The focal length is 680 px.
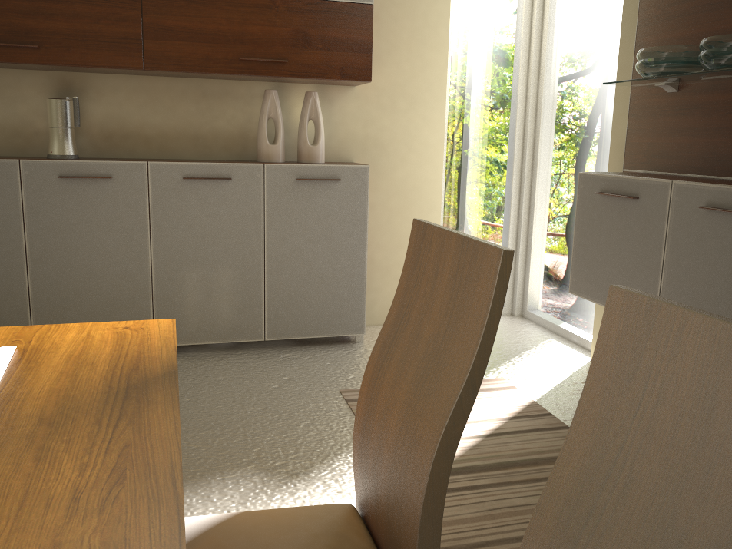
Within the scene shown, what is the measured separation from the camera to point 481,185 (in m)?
4.44

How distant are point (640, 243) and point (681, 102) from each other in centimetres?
72

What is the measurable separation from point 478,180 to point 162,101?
6.55 ft

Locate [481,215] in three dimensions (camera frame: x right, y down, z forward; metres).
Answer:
(0.76, -0.39, 4.48)

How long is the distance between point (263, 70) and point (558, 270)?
2125mm

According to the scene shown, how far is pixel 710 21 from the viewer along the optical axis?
2765 mm

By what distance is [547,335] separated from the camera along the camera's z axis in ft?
13.7

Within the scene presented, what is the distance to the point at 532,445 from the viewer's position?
2644 millimetres

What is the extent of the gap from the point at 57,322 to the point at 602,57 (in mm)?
3202

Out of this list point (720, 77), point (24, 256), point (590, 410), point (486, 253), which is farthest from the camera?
point (24, 256)

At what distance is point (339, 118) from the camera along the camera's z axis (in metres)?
3.98

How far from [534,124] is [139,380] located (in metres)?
3.81

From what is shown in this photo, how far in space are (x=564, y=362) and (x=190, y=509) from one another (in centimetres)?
224

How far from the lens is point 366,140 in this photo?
4051 millimetres

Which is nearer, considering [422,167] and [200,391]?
[200,391]

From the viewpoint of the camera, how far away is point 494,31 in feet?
14.0

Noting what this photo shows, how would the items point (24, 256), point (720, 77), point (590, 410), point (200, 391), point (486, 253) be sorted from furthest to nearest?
point (24, 256) > point (200, 391) > point (720, 77) > point (486, 253) > point (590, 410)

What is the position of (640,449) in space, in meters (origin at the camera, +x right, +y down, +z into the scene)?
(0.25, 0.16, 0.62)

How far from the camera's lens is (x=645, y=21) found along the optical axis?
3.14 metres

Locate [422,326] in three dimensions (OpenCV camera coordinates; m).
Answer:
(0.09, 0.09, 1.11)

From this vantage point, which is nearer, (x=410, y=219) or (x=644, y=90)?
(x=644, y=90)

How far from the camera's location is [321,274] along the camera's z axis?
12.4 ft

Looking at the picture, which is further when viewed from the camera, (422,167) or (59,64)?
(422,167)
